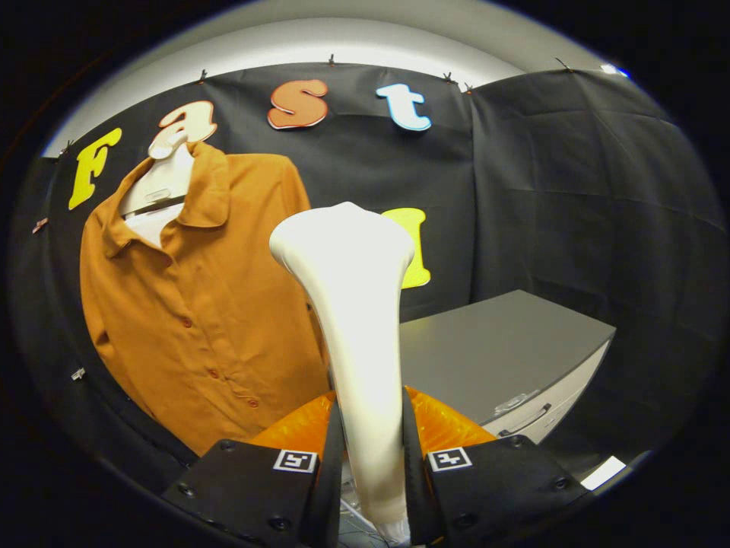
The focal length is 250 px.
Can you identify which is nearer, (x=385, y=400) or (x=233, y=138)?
(x=385, y=400)

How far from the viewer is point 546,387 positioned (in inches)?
8.91

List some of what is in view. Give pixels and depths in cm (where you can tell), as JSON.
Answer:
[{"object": "white hanger", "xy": [161, 179]}, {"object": "steamer", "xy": [353, 320], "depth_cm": 11.8}, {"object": "black cloth wall", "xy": [566, 190], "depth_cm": 61.0}]

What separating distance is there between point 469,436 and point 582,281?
90.3 centimetres

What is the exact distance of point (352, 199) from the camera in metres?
0.77

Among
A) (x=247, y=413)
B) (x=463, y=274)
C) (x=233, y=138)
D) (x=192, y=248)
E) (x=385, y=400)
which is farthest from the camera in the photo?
(x=463, y=274)

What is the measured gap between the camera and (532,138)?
0.65 meters

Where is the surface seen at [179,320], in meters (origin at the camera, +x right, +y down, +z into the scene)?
(-0.254, 0.068, 0.264)

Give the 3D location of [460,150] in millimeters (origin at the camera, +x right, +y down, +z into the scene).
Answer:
(388, -594, 859)

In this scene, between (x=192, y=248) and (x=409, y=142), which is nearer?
(x=192, y=248)

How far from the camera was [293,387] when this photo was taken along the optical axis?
12.75 inches

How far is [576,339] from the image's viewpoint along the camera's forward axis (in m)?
0.30

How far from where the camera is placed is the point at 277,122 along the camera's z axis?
618mm

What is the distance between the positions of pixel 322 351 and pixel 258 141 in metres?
0.71

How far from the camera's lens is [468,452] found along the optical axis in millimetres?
57

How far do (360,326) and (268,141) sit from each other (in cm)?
77.7

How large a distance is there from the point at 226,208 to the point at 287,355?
23.8 centimetres

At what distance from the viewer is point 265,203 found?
0.29 metres
